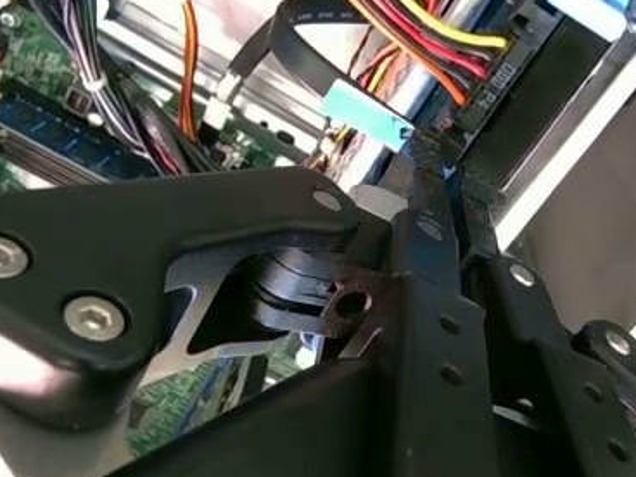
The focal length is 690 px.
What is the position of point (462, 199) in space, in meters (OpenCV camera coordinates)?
(0.030, -0.008, 0.140)

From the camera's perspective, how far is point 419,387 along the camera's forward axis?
0.256 ft

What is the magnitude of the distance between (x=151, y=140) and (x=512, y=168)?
147 mm

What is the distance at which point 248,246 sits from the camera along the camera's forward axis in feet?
0.33

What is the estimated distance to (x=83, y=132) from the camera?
31.2 cm

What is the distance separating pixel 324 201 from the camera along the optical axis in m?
0.12

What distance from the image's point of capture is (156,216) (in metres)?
0.09

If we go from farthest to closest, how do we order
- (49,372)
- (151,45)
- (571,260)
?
(151,45) → (571,260) → (49,372)

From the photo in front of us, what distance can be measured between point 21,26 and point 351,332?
25.7 centimetres

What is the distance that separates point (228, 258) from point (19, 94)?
251 mm

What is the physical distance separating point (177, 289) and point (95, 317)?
2.0 centimetres

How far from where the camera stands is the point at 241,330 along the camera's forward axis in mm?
116

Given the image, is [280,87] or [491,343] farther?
[280,87]

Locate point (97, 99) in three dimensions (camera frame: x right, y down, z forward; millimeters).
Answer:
(-75, -48, 243)

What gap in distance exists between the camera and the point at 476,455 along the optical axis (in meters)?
0.07

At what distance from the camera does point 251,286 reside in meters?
0.11

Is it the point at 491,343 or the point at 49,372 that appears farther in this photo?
the point at 491,343

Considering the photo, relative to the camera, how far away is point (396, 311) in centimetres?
9.2

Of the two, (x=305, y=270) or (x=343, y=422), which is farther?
(x=305, y=270)

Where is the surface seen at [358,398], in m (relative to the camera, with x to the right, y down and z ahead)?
(0.005, 0.019, 0.083)

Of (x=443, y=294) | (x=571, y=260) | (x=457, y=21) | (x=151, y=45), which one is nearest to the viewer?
(x=443, y=294)

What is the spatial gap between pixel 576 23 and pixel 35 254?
119 millimetres

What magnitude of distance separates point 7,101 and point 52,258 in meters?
0.25
